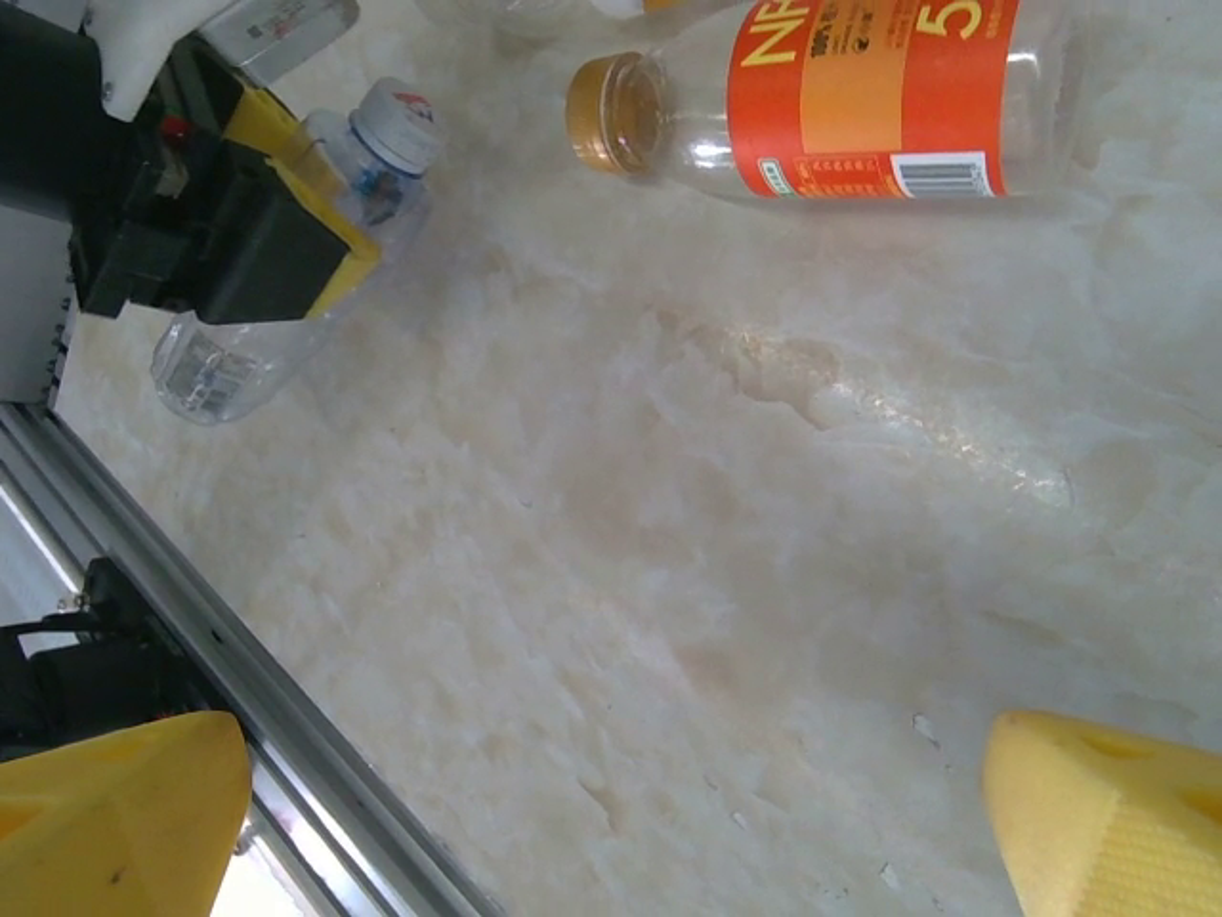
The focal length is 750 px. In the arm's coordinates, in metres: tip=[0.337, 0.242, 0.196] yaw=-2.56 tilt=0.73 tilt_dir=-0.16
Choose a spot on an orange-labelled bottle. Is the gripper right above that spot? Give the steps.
Orange-labelled bottle: pixel (860, 86)
Spot straight below the gripper: (914, 581)
Offset right in the picture ≈ 0.000 m
Offset up in the picture ≈ 0.138 m
Picture right, in the arm's axes = (cos(yaw), sin(yaw)) = (cos(-2.56), sin(-2.56)) = (-0.836, -0.549)
Picture up, in the arm's axes = (-sin(yaw), cos(yaw)) = (0.549, -0.836)
Move = offset right · picture right + offset up · picture up = 0.000 · (-0.836, -0.549) + 0.138 · (0.549, -0.836) = (0.076, -0.115) m
Goal = tip + move = (0.337, 0.242) + (0.076, -0.115) = (0.413, 0.127) m
Distance to move = √(0.076² + (-0.115)²) = 0.138 m
Lined up (within 0.02 m)? 0.138 ≥ 0.02, so no
